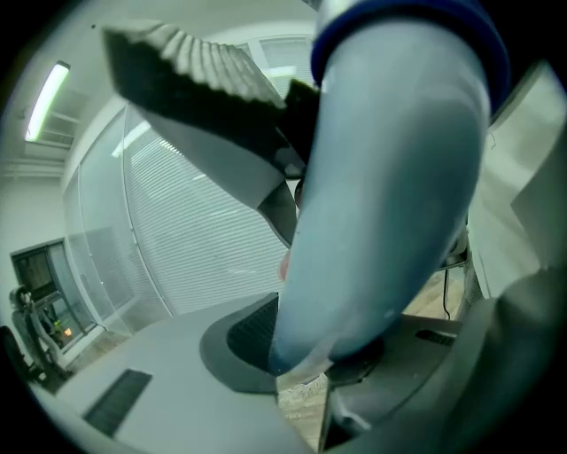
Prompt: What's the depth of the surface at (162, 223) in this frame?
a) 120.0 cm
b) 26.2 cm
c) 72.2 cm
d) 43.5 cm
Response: c)

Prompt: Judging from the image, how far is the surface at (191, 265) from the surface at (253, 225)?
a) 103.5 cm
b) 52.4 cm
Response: b)

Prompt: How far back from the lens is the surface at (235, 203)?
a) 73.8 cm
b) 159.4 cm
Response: a)

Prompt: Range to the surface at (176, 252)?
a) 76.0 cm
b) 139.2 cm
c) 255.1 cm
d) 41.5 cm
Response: a)

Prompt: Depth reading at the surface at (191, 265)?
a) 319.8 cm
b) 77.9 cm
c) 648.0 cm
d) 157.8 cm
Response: b)

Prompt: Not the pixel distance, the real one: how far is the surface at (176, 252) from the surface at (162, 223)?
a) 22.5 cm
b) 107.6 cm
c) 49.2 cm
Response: a)

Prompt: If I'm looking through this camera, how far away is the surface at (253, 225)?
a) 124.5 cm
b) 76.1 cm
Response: b)

